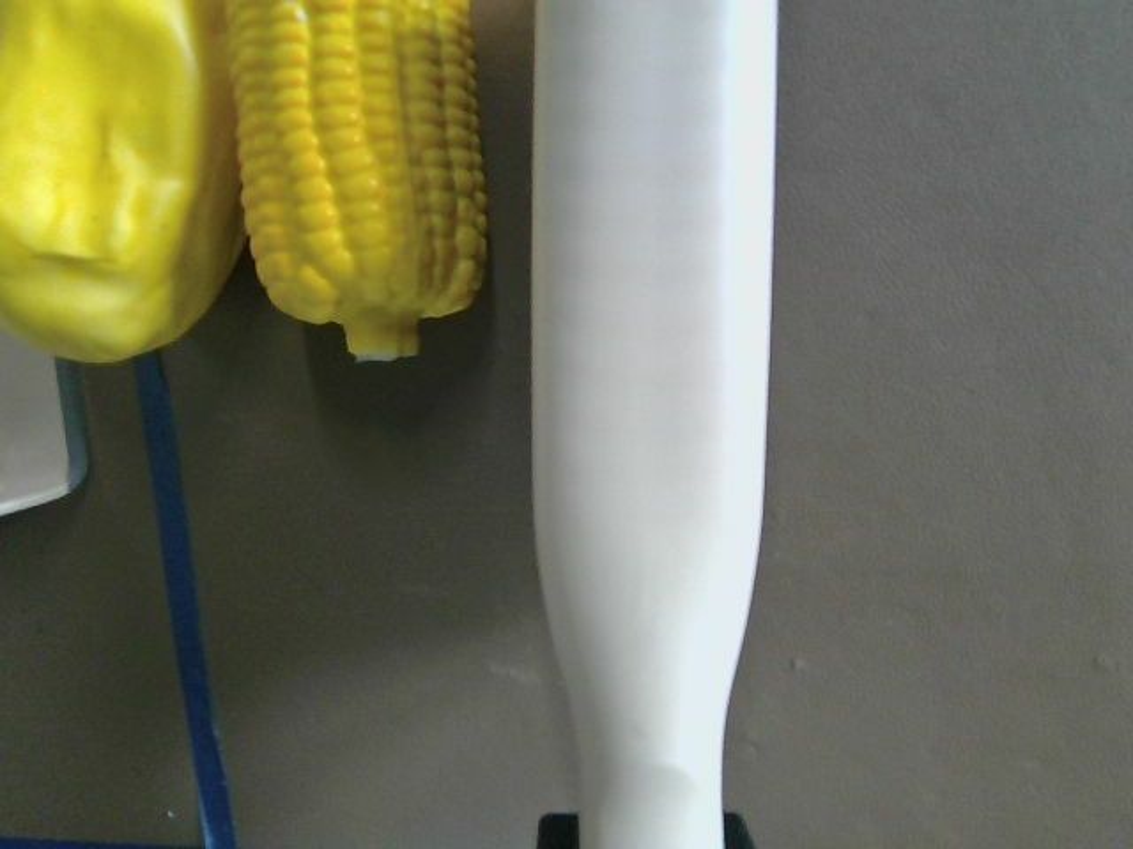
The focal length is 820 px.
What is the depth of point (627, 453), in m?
0.10
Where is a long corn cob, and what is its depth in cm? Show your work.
Position in the image: (356, 89)
Edge pixels: (244, 184), (481, 165)
Span in the image = √((481 − 244)² + (184 − 165)²) = 238 px
Real span ≈ 4.9 cm
Depth = focal length × real span ÷ span in the image = 820 × 4.9 ÷ 238 = 16.9 cm
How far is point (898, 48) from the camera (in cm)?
17.9
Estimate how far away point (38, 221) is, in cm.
16.3
